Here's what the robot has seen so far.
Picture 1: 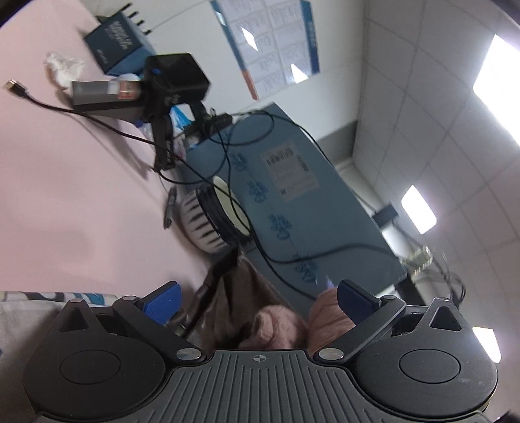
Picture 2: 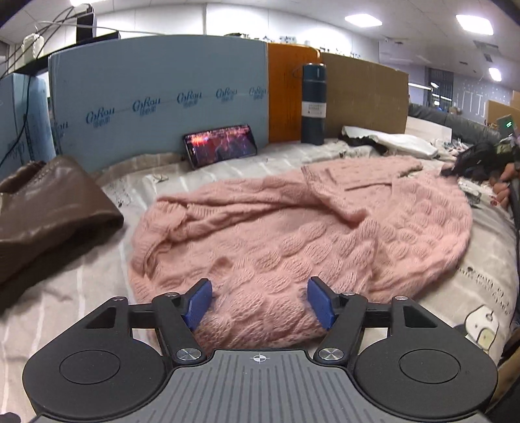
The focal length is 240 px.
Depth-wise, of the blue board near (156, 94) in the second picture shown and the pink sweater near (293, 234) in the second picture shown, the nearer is the pink sweater.
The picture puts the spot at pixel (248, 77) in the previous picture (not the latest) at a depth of 185 cm.
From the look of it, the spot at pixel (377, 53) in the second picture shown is 447 cm from the camera.
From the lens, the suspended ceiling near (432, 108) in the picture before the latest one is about 162 cm away.
